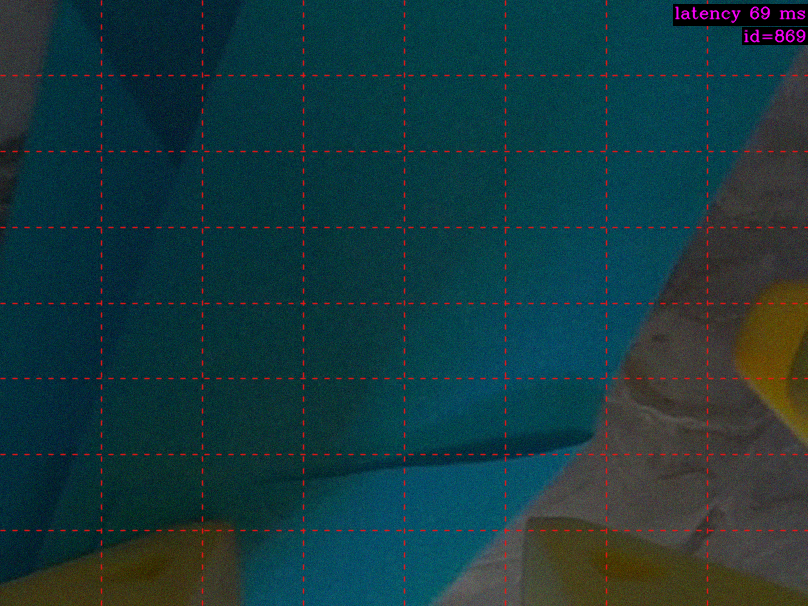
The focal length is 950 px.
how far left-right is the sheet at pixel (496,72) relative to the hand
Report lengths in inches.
right 0.4 inches

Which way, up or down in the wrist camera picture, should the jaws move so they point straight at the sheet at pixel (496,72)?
up

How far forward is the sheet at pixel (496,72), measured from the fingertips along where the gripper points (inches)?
0.6 inches

